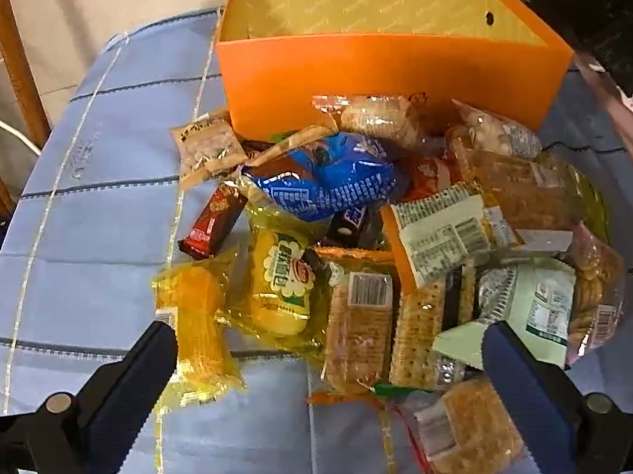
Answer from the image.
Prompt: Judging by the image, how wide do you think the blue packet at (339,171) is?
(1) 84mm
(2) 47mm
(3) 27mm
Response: (2) 47mm

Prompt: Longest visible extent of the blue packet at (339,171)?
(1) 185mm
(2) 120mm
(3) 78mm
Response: (3) 78mm

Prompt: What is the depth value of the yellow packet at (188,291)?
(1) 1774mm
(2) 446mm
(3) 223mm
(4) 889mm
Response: (3) 223mm

